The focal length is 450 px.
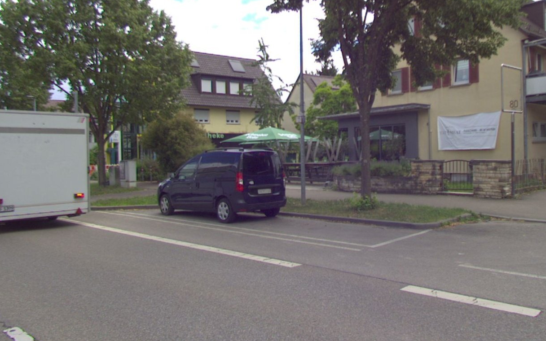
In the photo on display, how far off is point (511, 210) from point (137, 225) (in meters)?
9.39

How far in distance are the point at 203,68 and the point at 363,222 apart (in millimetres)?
37939

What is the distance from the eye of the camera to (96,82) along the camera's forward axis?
851 inches

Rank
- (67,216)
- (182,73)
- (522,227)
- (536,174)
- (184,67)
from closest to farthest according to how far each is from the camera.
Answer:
(522,227) < (67,216) < (536,174) < (182,73) < (184,67)

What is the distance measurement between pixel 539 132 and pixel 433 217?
13.6 m

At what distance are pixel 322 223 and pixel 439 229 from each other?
2778 mm

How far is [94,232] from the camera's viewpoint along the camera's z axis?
34.9ft

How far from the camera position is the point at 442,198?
13.7 metres

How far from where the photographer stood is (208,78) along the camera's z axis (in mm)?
42400

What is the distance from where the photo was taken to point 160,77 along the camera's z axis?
22.2 m

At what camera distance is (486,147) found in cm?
1999

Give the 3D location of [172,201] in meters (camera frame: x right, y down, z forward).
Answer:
(-2.77, 0.82, 12.83)

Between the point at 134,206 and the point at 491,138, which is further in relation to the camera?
the point at 491,138

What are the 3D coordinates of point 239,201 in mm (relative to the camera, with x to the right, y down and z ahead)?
(-776, 705, 10767)

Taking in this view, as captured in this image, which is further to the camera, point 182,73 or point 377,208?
point 182,73

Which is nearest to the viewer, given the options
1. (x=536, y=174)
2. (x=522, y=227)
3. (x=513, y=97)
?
(x=522, y=227)

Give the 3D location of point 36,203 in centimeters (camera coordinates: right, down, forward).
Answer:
(-524, 70, 1058)

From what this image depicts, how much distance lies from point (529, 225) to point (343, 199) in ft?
21.0

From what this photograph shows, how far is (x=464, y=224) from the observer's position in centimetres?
995

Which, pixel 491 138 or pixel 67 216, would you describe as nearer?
pixel 67 216

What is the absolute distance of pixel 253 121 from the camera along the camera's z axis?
3832 cm

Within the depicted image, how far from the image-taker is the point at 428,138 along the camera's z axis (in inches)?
893

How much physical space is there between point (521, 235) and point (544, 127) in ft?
50.9
